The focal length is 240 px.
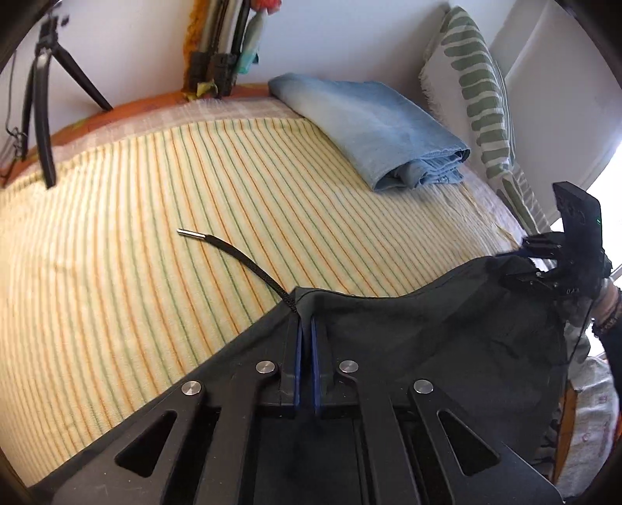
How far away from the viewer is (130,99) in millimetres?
216

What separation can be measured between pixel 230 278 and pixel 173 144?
0.495 feet

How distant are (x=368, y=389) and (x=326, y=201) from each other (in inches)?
6.22

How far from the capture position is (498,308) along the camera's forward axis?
0.17 m

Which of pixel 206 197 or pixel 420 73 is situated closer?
pixel 206 197

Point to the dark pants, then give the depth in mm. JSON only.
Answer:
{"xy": [428, 330], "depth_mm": 143}

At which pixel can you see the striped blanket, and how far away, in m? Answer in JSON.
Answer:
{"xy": [156, 233], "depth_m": 0.134}

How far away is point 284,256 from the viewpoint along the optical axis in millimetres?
155

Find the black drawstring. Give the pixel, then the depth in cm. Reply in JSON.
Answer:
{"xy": [237, 255], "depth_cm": 14.4}

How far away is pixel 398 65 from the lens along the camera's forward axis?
451mm

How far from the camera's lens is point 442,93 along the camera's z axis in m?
0.44

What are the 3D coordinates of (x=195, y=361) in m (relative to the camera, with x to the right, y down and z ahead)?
(-0.057, 0.053, 0.104)

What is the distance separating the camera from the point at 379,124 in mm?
249

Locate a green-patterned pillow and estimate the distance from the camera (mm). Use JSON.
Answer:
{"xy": [478, 97], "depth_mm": 390}

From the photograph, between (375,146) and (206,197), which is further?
(375,146)

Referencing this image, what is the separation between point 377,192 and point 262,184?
0.11m

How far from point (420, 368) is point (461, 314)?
0.198 feet

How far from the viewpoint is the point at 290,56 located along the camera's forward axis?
31.9cm

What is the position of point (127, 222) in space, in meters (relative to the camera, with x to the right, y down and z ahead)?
(-0.124, -0.023, 0.130)

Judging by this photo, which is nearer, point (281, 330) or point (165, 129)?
point (281, 330)

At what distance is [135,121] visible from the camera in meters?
0.19
